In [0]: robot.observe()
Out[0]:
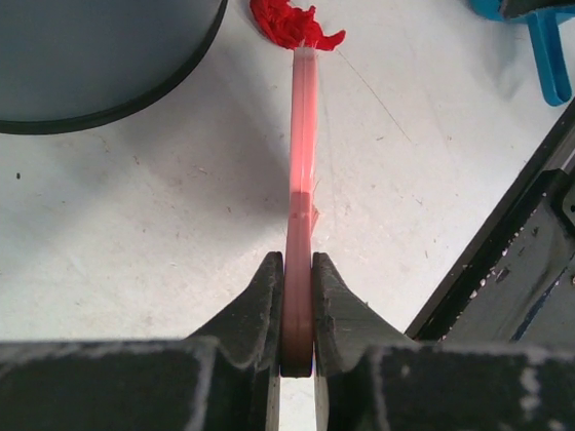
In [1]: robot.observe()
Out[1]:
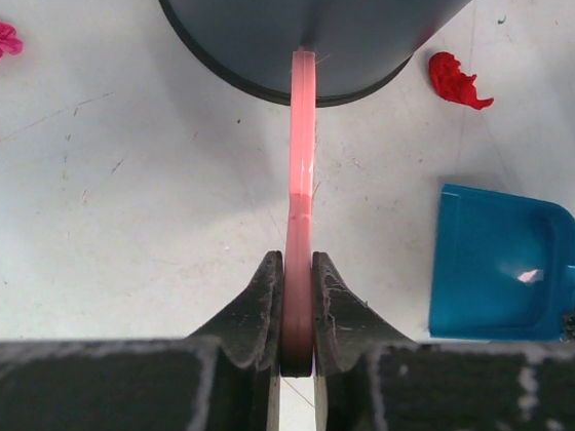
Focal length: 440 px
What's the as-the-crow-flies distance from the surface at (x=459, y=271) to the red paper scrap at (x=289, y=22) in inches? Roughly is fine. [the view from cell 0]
9 inches

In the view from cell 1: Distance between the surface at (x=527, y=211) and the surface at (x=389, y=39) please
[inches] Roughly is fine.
8 inches

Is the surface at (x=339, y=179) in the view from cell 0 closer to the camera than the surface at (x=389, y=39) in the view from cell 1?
no

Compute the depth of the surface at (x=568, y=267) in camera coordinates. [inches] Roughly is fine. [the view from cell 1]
14 inches

